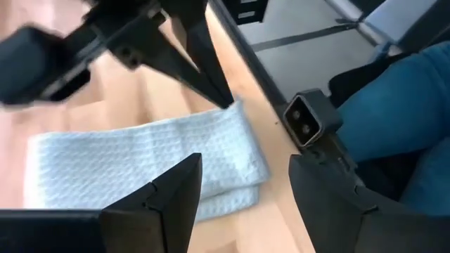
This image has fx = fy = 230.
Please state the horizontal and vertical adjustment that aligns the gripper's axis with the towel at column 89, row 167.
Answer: 13.6 cm to the left / 4.8 cm down
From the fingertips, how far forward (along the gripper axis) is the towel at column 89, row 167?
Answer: 8.6 cm
